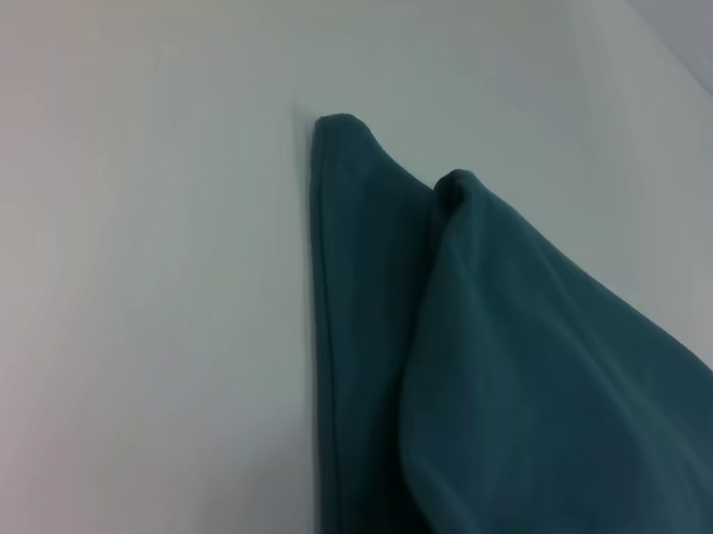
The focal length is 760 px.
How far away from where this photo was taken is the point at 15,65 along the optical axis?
0.209 metres

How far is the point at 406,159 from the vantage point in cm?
34.5

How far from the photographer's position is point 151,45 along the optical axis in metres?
0.256

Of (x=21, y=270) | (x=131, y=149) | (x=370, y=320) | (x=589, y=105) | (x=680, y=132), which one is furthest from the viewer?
(x=680, y=132)

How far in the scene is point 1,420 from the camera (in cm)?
16.0

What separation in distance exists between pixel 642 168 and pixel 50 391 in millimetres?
568

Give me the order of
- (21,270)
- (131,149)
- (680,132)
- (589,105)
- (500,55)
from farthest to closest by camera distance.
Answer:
(680,132)
(589,105)
(500,55)
(131,149)
(21,270)

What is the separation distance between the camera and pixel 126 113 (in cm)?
23.1

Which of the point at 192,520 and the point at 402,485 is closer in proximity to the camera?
the point at 192,520

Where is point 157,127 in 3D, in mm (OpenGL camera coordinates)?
(-62, 44, -238)

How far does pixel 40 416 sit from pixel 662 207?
1.827ft

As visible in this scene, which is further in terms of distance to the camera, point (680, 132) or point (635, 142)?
point (680, 132)

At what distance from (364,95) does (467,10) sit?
0.689 feet

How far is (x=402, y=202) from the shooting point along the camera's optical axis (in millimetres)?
320

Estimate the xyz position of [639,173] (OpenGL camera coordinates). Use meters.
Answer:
(0.226, 0.075, -0.625)

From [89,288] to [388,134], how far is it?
18.7cm

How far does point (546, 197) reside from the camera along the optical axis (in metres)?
0.447

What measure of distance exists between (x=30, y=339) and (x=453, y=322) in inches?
6.24

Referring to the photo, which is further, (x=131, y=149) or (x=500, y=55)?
(x=500, y=55)

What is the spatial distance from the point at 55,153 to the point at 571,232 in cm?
31.6

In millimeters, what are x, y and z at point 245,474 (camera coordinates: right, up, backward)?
(-29, -55, -200)

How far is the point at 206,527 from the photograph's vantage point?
0.184 m

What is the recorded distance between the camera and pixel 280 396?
0.222 metres
